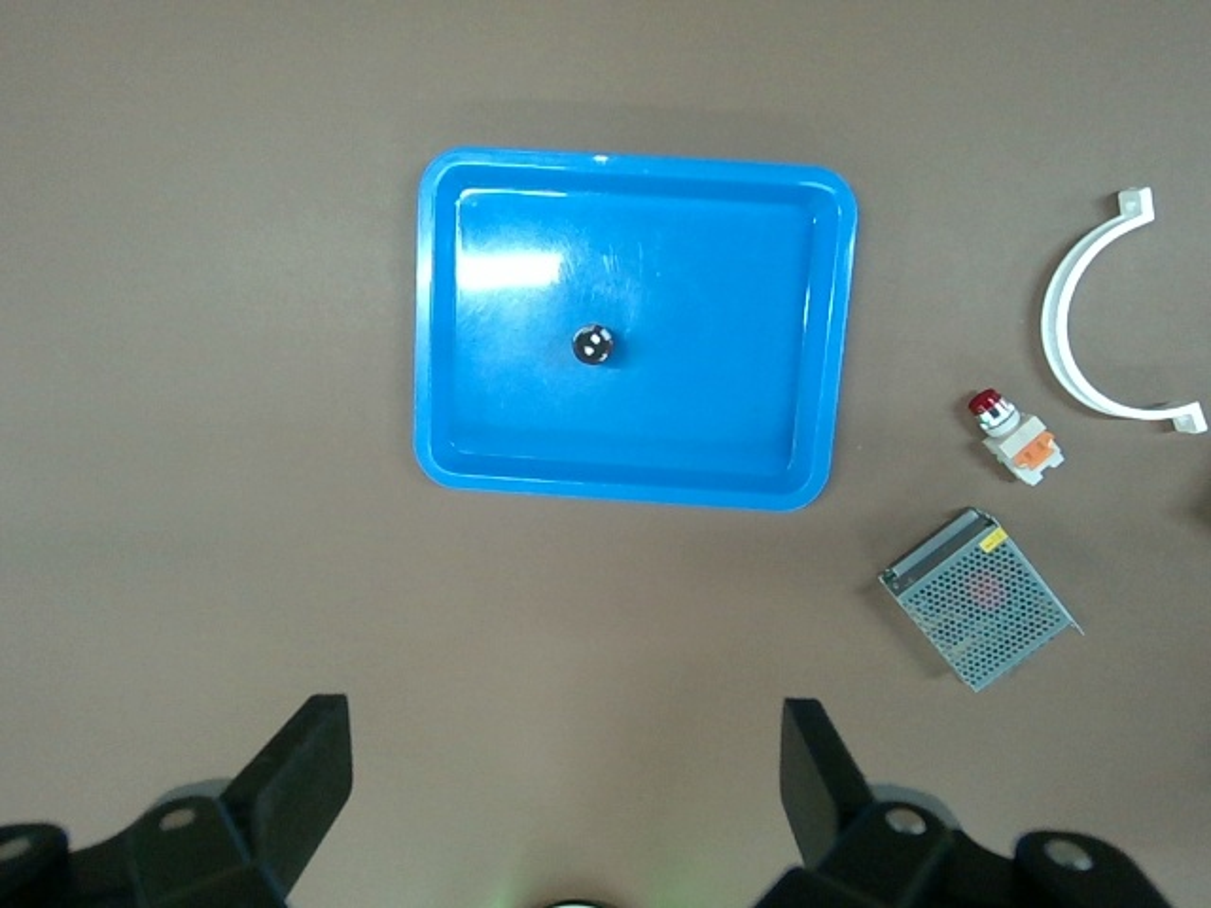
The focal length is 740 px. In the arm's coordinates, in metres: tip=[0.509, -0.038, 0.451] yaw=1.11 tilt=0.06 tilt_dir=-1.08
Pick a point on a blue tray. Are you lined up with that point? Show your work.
Blue tray: pixel (627, 481)
Where the gripper would land: (617, 463)
Gap right in the picture ≈ 0.008 m
Gap up in the picture ≈ -0.012 m
Picture right, in the arm's axes = (cos(yaw), sin(yaw)) = (cos(1.11), sin(1.11)) = (0.445, 0.896)
Picture up, in the arm's axes = (-sin(yaw), cos(yaw)) = (-0.896, 0.445)
Move = gap right * picture right + gap up * picture up = 0.008 * (0.445, 0.896) + (-0.012) * (-0.896, 0.445) = (0.014, 0.002) m
New position = tip + move = (0.509, -0.038) + (0.014, 0.002) = (0.523, -0.036) m
Length of the move = sqrt(0.014^2 + 0.002^2) = 0.014 m
Lined up (within 0.02 m)? 0.014 < 0.02, so yes
